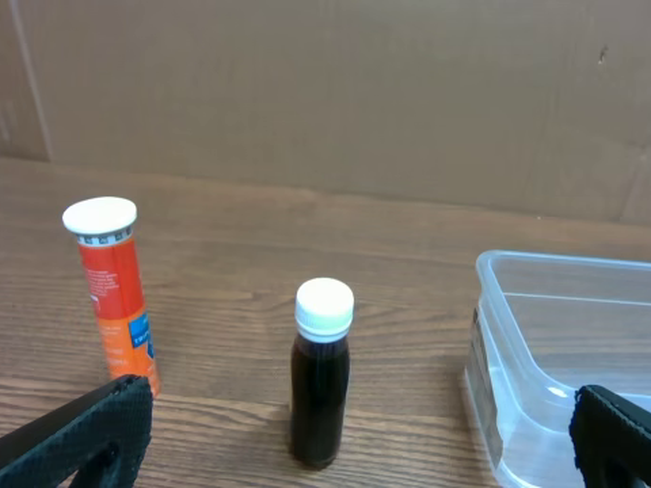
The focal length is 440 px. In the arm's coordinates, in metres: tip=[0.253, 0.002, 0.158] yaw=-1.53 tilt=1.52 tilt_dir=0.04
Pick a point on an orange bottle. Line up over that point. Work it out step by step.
Orange bottle: at (98, 217)
Spot straight below the gripper: below the image
Error right in the image ≈ -0.133 m
Error up in the image ≈ 0.137 m
Image right, in the arm's axes = (cos(yaw), sin(yaw)) = (cos(-1.53), sin(-1.53)) = (0.041, -0.999)
Image up, in the arm's axes = (-sin(yaw), cos(yaw)) = (0.999, 0.041)
Move = error right * image right + error up * image up = -0.133 * (0.041, -0.999) + 0.137 * (0.999, 0.041) = (0.131, 0.138) m
Target = tip + move = (0.253, 0.002) + (0.131, 0.138) = (0.384, 0.140) m
Length of the move = sqrt(0.131^2 + 0.138^2) = 0.190 m
Lined up before moving (within 0.02 m)? 0.190 >= 0.02, so no
